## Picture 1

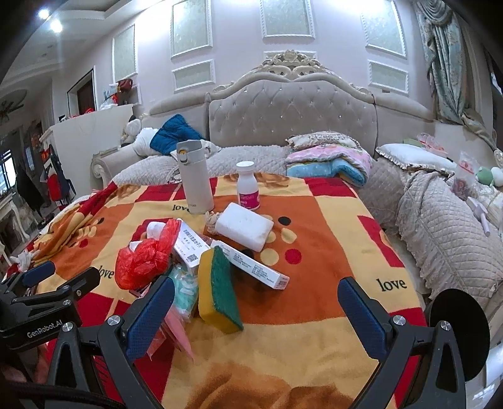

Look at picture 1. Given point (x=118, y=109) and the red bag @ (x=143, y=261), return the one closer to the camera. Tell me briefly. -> The red bag @ (x=143, y=261) is closer.
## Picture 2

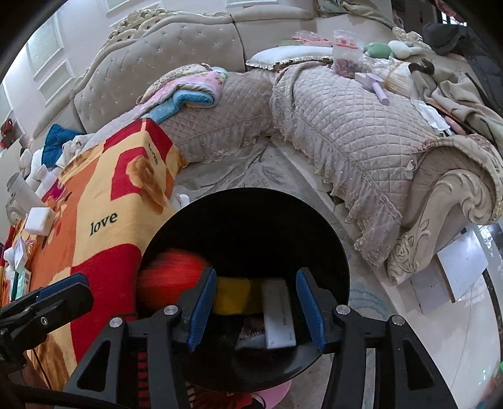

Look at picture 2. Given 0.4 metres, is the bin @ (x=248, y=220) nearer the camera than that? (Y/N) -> Y.
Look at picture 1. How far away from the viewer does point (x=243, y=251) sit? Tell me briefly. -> Somewhere near 0.332 metres.
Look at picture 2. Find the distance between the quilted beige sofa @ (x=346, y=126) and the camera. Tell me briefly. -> About 0.498 metres from the camera.
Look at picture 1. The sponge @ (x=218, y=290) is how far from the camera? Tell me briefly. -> The depth is 0.200 metres.
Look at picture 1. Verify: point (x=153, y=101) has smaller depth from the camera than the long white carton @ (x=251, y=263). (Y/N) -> N.
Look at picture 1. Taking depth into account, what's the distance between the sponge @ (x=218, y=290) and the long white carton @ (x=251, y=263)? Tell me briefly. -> ~0.064 metres
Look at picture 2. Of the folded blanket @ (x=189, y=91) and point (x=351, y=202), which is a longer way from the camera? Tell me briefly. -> Looks like the folded blanket @ (x=189, y=91).
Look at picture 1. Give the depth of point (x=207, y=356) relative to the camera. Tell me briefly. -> The depth is 0.182 metres.
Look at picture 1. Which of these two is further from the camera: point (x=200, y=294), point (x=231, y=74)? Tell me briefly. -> The farther one is point (x=231, y=74).
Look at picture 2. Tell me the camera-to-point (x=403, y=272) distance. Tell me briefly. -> Roughly 0.455 metres from the viewpoint.
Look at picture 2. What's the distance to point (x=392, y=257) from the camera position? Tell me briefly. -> I'd say 0.493 metres.
